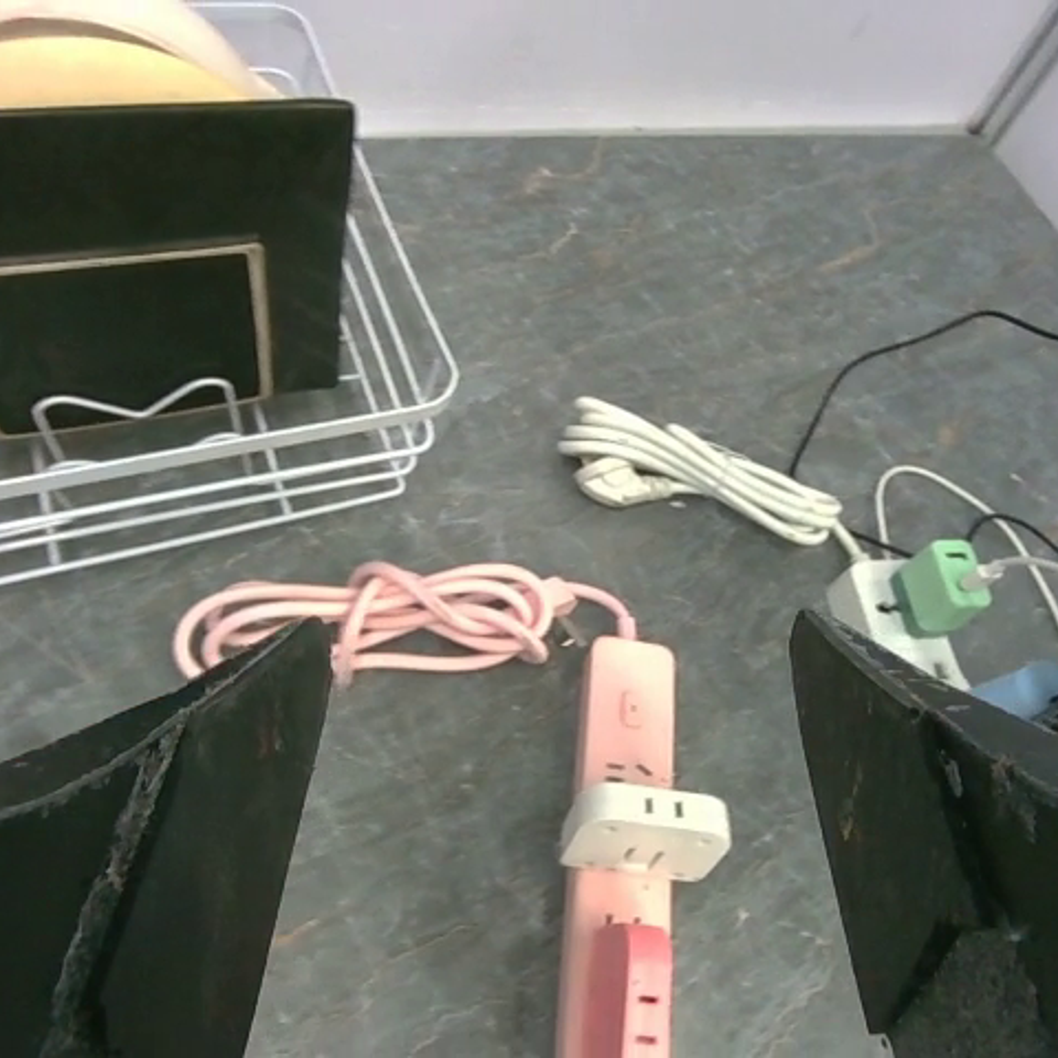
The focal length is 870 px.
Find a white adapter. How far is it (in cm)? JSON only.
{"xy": [633, 827], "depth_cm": 34.3}
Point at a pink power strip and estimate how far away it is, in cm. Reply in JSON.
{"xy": [618, 959], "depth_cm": 32.5}
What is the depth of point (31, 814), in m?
0.070
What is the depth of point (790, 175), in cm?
74.0
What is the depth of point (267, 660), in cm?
12.1
